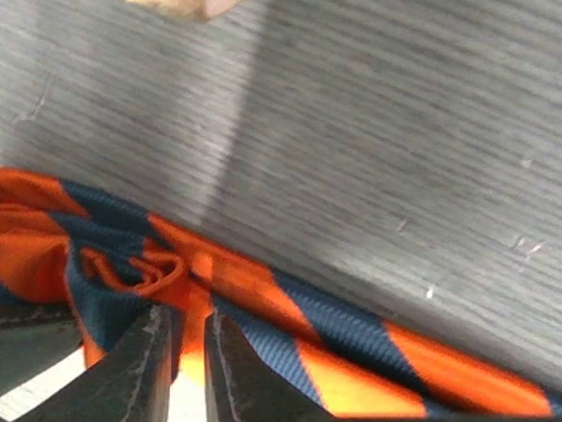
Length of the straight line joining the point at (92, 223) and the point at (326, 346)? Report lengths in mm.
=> Around 65 mm.
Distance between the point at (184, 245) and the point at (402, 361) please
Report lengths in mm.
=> Around 57 mm.
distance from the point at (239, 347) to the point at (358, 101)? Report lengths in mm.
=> Around 51 mm.
